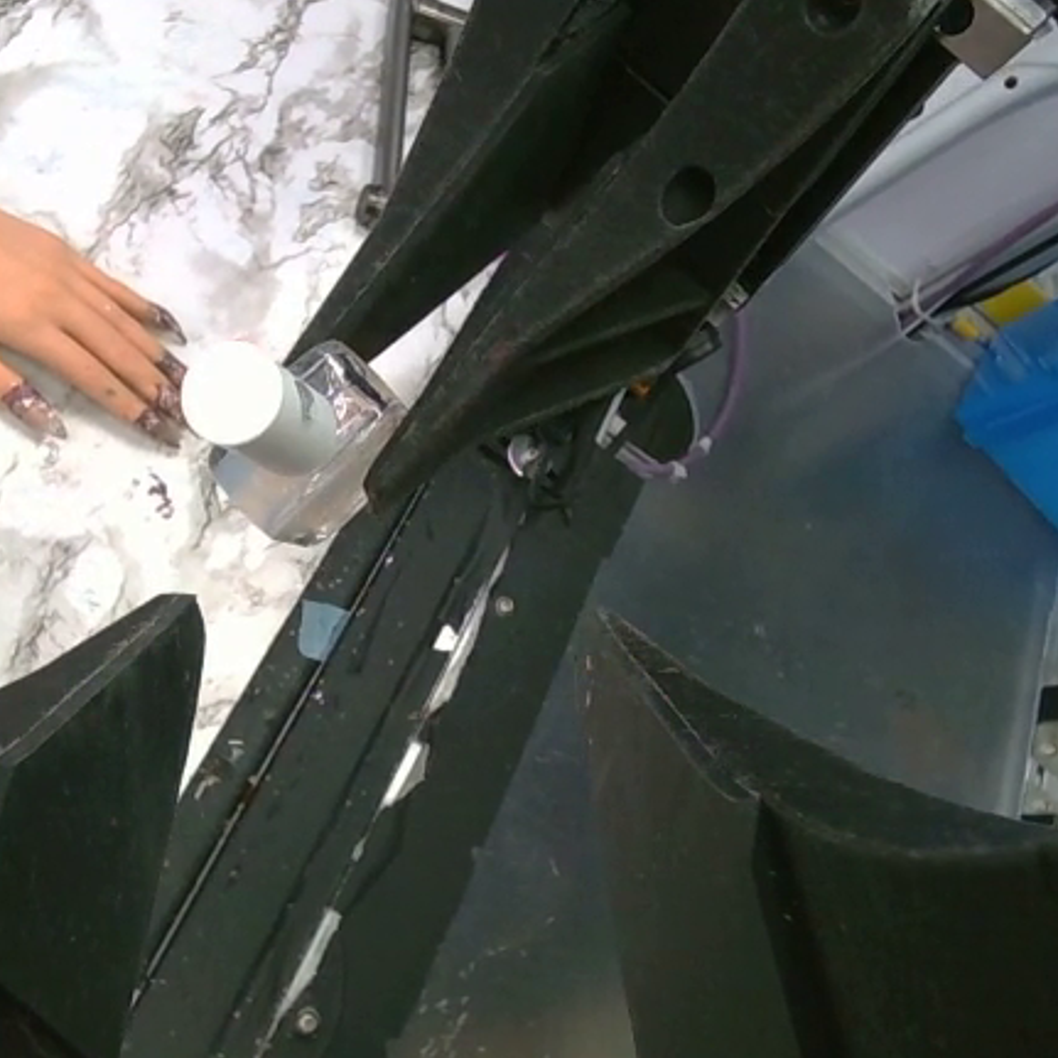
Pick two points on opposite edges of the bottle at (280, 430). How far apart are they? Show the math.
Real size ≈ 3.4 cm
Edges: (220, 490), (354, 357)
Apparent size = √((354 − 220)² + (490 − 357)²) = 189 px
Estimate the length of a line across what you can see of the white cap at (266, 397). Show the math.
Real size ≈ 1.4 cm
Edges: (241, 451), (281, 367)
Apparent size = √((281 − 241)² + (451 − 367)²) = 93 px
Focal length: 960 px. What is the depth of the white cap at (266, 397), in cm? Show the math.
Distance = focal length × real size / apparent size = 960 × 1.4 / 93 = 14.5 cm
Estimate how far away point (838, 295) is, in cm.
78.9
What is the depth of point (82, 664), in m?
0.112
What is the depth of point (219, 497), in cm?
51.7
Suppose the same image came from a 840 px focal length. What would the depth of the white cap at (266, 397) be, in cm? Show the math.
Distance = focal length × real size / apparent size = 840 × 1.4 / 93 = 12.6 cm
